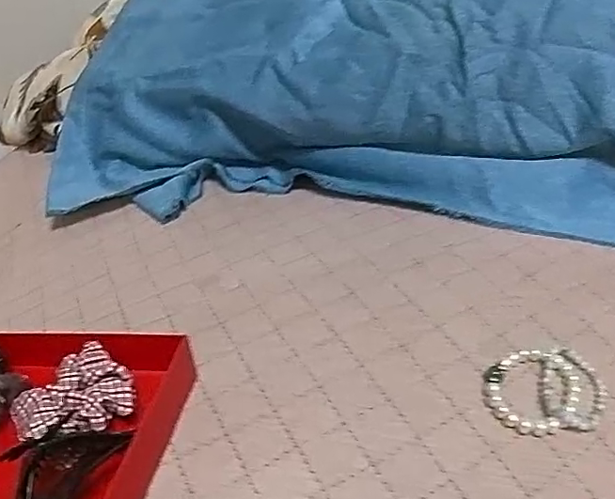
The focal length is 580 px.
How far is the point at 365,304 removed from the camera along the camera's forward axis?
43.2cm

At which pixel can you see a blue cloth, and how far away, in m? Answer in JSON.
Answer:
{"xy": [467, 52], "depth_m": 0.518}

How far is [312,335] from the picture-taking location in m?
0.407

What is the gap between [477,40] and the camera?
513mm

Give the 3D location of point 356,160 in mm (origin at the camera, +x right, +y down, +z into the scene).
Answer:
(54, -95, 605)

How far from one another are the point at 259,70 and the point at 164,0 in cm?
28.6

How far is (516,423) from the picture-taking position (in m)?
0.319

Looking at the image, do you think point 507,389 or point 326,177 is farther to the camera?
point 326,177

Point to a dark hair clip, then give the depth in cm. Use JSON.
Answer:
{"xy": [53, 484], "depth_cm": 27.1}

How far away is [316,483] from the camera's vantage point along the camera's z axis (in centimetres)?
29.7

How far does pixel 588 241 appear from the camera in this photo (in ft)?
1.585

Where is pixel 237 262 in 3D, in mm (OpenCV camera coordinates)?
(-61, 12, 505)

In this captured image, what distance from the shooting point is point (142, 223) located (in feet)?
1.956

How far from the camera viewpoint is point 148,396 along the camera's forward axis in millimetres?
362

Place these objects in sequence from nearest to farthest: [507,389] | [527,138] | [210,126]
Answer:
[507,389] → [527,138] → [210,126]

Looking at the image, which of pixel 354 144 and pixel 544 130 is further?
pixel 354 144

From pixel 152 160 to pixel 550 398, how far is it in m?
0.501

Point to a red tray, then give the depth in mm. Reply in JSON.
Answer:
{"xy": [167, 390], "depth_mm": 332}

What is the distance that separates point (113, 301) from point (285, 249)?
0.157 meters

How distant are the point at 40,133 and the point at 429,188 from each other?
0.605m
